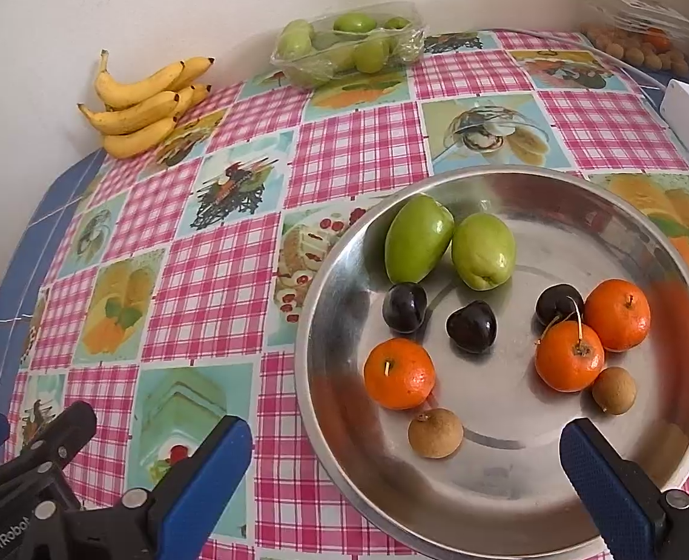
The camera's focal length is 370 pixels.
Depth to the spot at 170,210, please. I need it in centimetres. Number only.
37.4

Compute the depth of the spot at 214,82 in camera coordinates. I need it in centimetres. Number only.
52.0

How far from the camera would you say the spot at 579,193 is (centimetres)? Number only.
20.3

